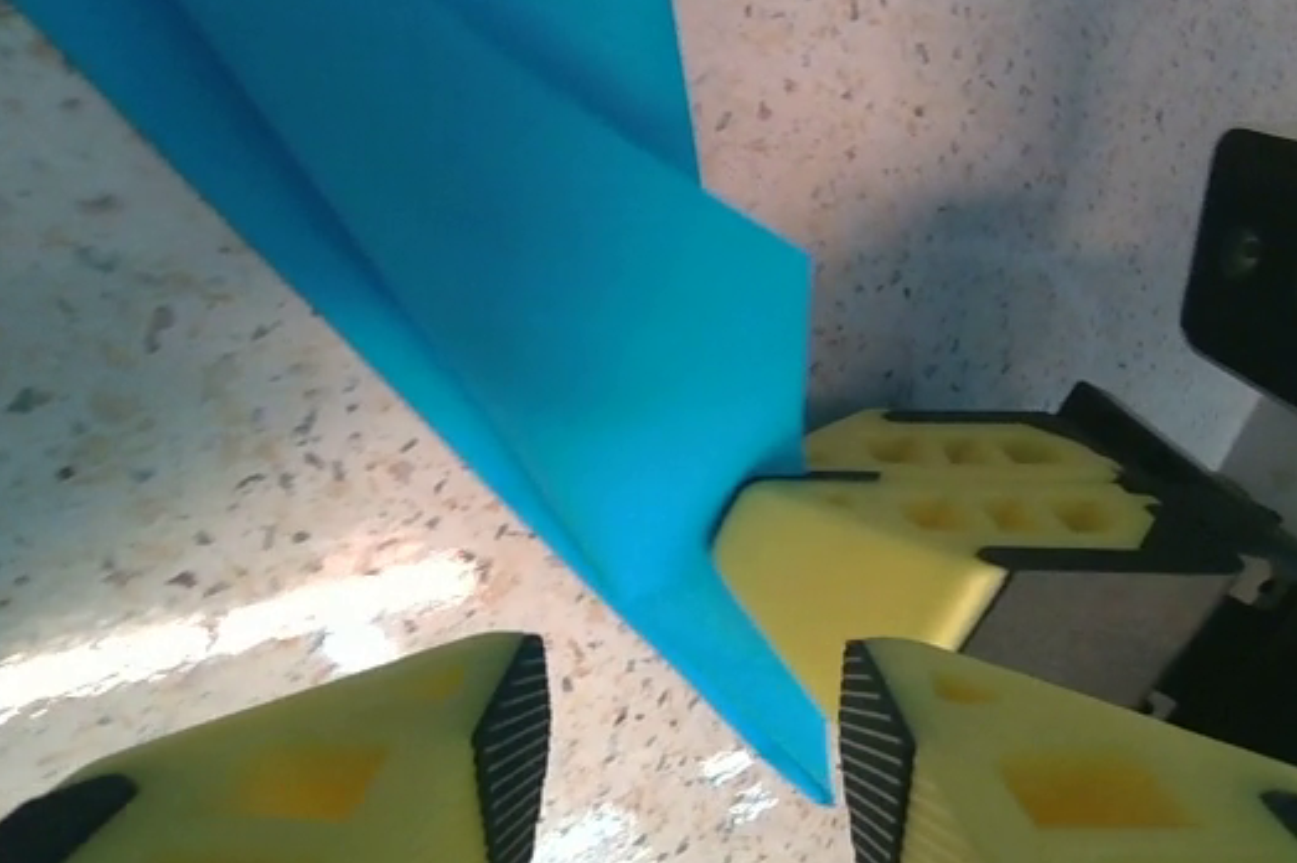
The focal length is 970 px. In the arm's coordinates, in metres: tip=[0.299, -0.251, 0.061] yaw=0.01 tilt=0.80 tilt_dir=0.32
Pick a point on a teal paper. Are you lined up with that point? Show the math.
Teal paper: at (375, 6)
Going straight down, the gripper lands at: (431, 515)
Gap right in the picture ~ -0.005 m
Gap up in the picture ~ 0.065 m
Picture right, in the arm's axes = (cos(yaw), sin(yaw)) = (cos(0.01), sin(0.01)) = (1.000, 0.010)
Picture up, in the arm's axes = (-sin(yaw), cos(yaw)) = (-0.010, 1.000)
Move = gap right * picture right + gap up * picture up = -0.005 * (1.000, 0.010) + 0.065 * (-0.010, 1.000) = (-0.006, 0.065) m
New position = tip + move = (0.299, -0.251) + (-0.006, 0.065) = (0.293, -0.186) m
Distance to move = sqrt((-0.006)**2 + 0.065**2) = 0.065 m
Lined up (within 0.02 m)? 0.065 >= 0.02, so no
